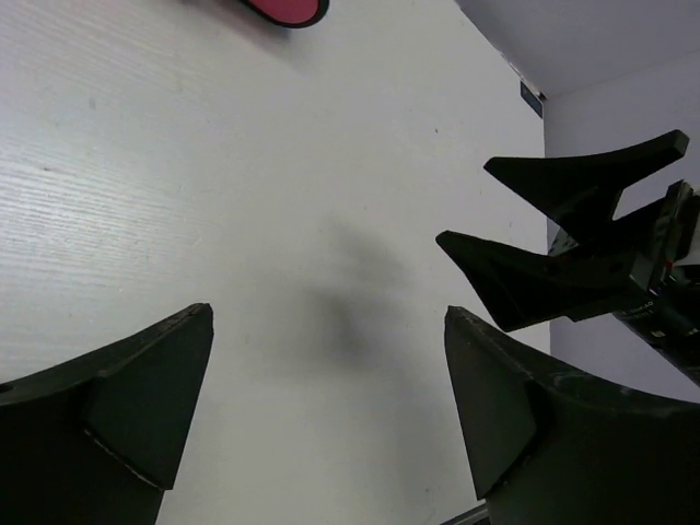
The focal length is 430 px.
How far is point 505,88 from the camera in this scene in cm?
72.9

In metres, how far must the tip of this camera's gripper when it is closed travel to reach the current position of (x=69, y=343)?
0.186

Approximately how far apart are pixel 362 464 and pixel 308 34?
1.363 feet

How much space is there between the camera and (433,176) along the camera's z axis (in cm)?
54.3

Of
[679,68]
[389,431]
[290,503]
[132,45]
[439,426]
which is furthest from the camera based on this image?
[679,68]

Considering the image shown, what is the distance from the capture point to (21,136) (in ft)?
0.790

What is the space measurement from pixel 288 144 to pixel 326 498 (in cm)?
31.4

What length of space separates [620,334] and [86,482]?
2.775 feet

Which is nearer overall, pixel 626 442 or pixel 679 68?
pixel 626 442

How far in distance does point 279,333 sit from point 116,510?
26.6 cm

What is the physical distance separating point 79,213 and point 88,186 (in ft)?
0.059

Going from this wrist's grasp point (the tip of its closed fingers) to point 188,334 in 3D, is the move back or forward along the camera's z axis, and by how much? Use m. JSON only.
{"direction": "back", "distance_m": 0.021}

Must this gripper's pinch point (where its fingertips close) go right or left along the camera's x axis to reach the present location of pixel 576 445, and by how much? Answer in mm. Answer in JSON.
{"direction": "right", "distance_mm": 41}

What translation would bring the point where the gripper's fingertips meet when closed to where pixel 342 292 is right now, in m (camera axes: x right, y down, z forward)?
(0.006, 0.008, 0.262)

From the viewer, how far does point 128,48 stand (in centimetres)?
28.6

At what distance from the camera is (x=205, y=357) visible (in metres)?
0.145

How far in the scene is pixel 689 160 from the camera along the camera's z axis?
2.330 feet

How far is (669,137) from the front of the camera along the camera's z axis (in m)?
0.264

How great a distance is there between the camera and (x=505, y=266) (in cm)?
26.8

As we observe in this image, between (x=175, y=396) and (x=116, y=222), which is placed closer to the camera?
(x=175, y=396)

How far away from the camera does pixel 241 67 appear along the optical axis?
1.145ft

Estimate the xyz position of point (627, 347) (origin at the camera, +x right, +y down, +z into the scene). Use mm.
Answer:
(487, 138, 725)

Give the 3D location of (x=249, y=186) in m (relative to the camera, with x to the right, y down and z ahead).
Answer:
(-0.074, -0.065, 0.346)

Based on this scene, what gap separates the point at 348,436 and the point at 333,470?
33mm

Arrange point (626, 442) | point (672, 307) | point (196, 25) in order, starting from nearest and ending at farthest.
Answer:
1. point (626, 442)
2. point (672, 307)
3. point (196, 25)

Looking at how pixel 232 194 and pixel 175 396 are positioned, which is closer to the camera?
pixel 175 396

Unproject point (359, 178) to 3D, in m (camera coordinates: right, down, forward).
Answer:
(0.018, -0.090, 0.441)
